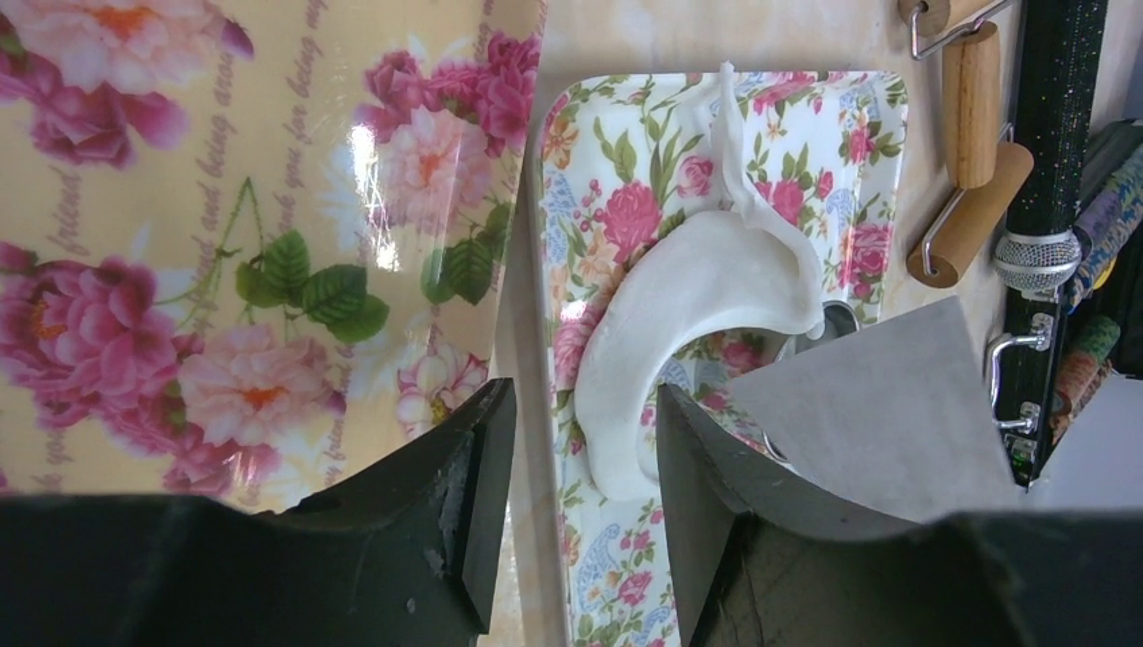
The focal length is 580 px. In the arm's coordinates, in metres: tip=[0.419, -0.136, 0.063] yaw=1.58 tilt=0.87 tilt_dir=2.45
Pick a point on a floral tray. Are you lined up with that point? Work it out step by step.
Floral tray: pixel (620, 181)
Going straight down, the gripper lands at: (494, 356)
Gap right in the image ≈ 0.048 m
Gap up in the image ≈ 0.055 m
Image right, in the arm's axes = (cos(yaw), sin(yaw)) = (cos(1.58), sin(1.58)) = (-0.009, 1.000)
Image up, in the arm's axes = (-sin(yaw), cos(yaw)) = (-1.000, -0.009)
Move = gap right * image right + gap up * image up = 0.048 * (-0.009, 1.000) + 0.055 * (-1.000, -0.009) = (-0.055, 0.048) m
New position = tip + move = (0.419, -0.136) + (-0.055, 0.048) = (0.364, -0.088) m
Length of the move = sqrt((-0.055)^2 + 0.048^2) = 0.073 m
Lined up (within 0.02 m)? 0.073 >= 0.02, so no
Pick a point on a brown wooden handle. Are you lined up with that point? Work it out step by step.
Brown wooden handle: pixel (973, 219)
Going straight down, the gripper lands at: (494, 356)
Gap right in the image ≈ 0.306 m
Gap up in the image ≈ 0.033 m
Image right, in the arm's axes = (cos(yaw), sin(yaw)) = (cos(1.58), sin(1.58)) = (-0.009, 1.000)
Image up, in the arm's axes = (-sin(yaw), cos(yaw)) = (-1.000, -0.009)
Move = gap right * image right + gap up * image up = 0.306 * (-0.009, 1.000) + 0.033 * (-1.000, -0.009) = (-0.036, 0.306) m
New position = tip + move = (0.419, -0.136) + (-0.036, 0.306) = (0.383, 0.170) m
Length of the move = sqrt((-0.036)^2 + 0.306^2) = 0.308 m
Lined up (within 0.02 m)? 0.308 >= 0.02, so no
